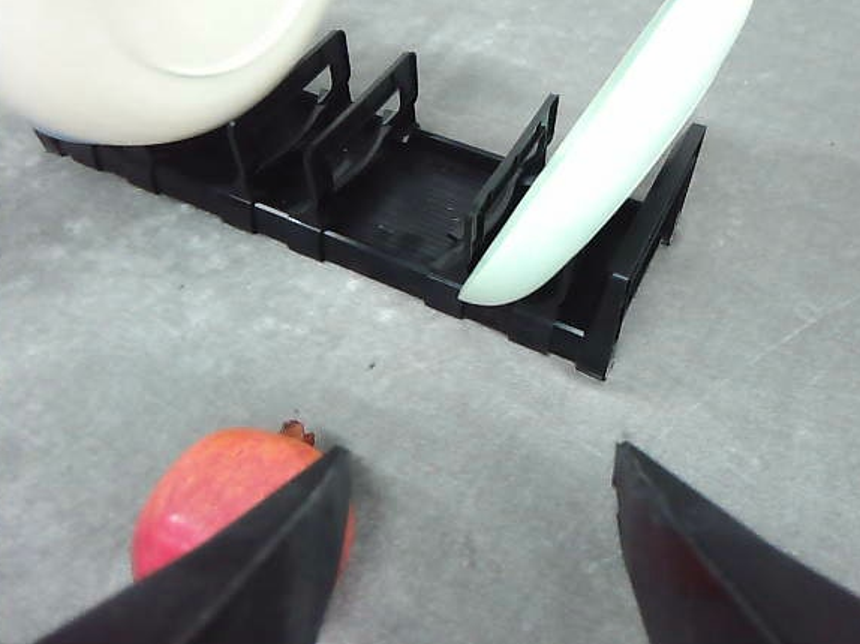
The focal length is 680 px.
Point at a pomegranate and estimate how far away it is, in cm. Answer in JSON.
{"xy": [228, 493], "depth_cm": 23.4}
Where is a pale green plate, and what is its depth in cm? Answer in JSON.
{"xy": [621, 143], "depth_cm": 22.8}
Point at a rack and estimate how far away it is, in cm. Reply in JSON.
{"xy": [396, 186], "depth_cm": 42.3}
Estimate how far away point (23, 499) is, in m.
0.30
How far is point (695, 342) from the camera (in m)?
0.36
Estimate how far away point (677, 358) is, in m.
0.35
